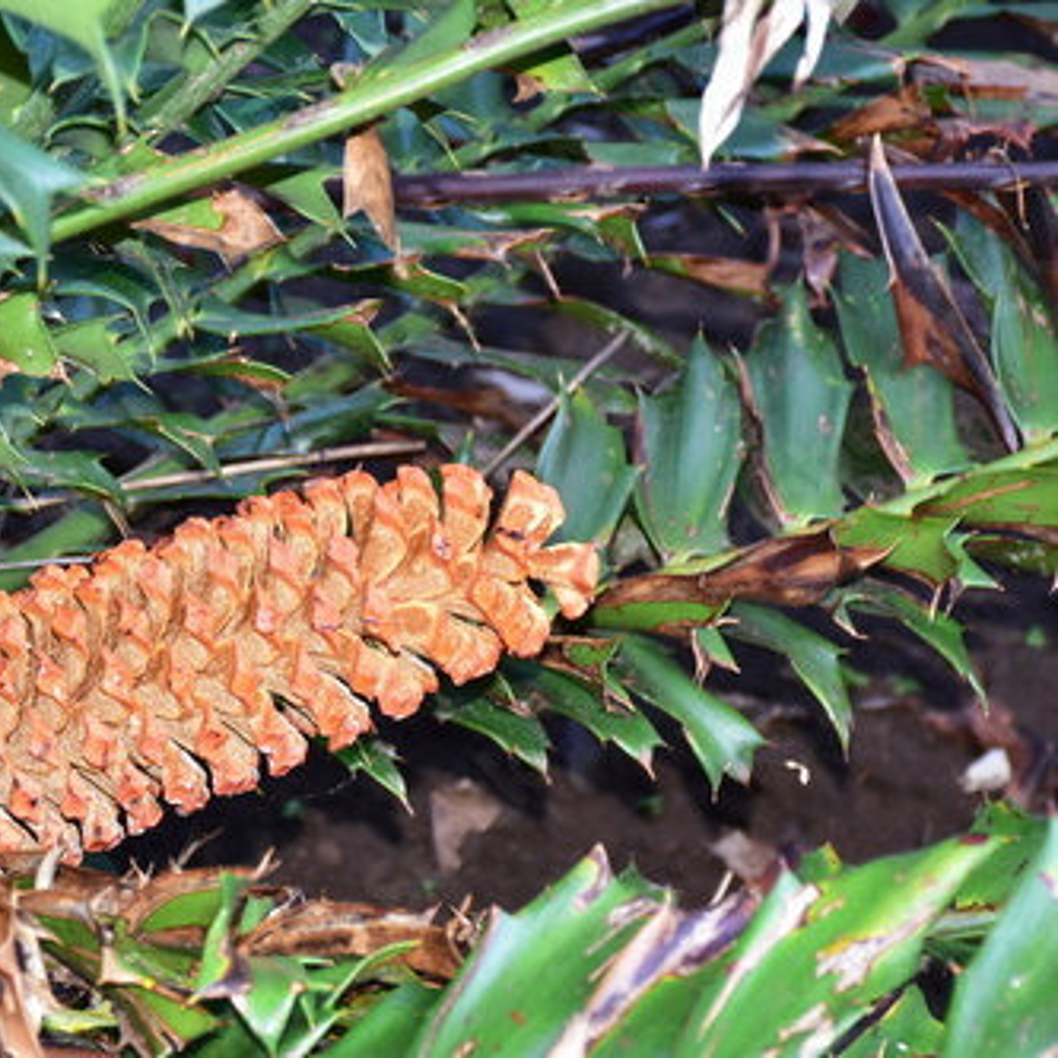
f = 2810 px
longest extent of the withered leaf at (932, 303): 0.15 m.
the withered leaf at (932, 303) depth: 1.26 m.
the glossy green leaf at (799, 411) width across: 0.04 m.
